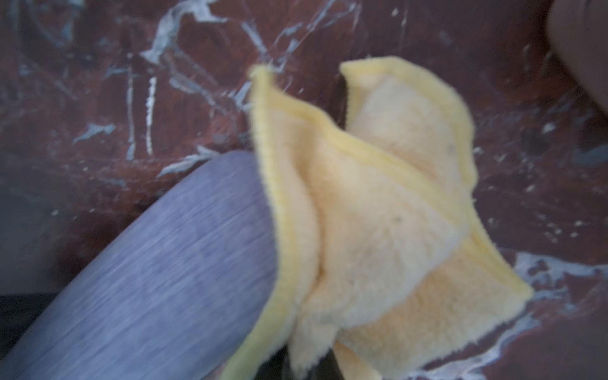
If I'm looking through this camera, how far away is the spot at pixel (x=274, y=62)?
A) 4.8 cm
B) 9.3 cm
B)
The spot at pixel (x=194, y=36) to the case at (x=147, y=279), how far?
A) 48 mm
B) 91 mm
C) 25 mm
B)
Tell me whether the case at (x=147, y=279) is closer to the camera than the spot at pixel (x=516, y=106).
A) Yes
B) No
A)
